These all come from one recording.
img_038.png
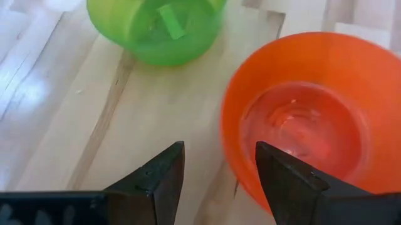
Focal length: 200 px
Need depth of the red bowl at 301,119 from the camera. Roughly 157 mm
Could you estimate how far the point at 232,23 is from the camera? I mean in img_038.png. Roughly 192 mm
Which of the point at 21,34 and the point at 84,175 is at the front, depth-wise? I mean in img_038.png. The point at 84,175
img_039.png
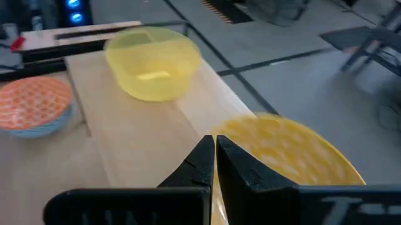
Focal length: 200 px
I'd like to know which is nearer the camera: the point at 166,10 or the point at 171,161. The point at 171,161
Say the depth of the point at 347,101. Roughly 1864 mm
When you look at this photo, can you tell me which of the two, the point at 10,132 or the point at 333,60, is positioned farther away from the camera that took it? The point at 333,60
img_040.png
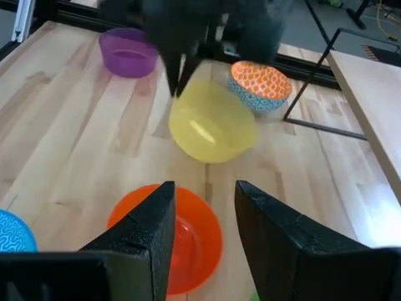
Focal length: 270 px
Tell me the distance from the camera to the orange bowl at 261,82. Roughly 550 mm
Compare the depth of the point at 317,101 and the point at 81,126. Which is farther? The point at 317,101
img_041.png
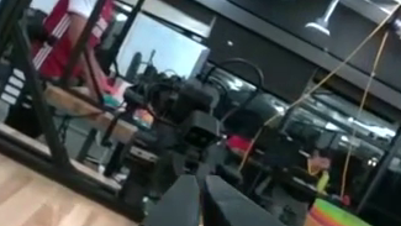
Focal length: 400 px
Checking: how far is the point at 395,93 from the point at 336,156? Roughly 1021 mm
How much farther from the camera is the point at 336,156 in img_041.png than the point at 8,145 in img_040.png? 4556 mm
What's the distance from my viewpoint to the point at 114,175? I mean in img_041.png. Roughly 889 mm
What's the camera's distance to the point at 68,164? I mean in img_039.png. Roughly 332 mm
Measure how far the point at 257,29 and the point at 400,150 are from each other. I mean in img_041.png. Roughly 2214 mm
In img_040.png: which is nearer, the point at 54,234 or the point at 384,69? The point at 54,234
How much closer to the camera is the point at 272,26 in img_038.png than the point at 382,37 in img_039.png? 1702 mm
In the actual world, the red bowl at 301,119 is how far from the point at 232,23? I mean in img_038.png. Roughly 108 mm
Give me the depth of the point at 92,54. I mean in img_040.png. Roughly 534 mm
